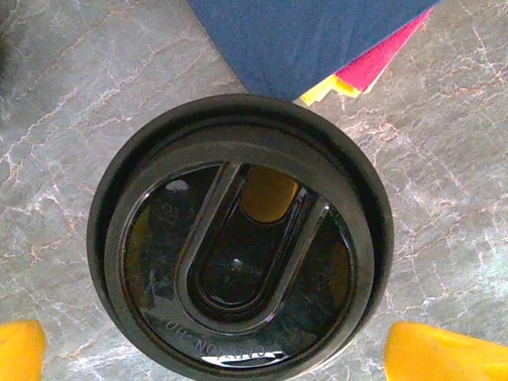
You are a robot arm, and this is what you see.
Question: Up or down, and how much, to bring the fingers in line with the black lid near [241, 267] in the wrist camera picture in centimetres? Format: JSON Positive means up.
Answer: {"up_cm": 0.7}

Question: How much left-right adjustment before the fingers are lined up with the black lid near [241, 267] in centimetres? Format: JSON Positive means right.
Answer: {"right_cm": 0.7}

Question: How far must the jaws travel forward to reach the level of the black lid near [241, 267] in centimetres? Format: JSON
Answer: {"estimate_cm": 1.9}

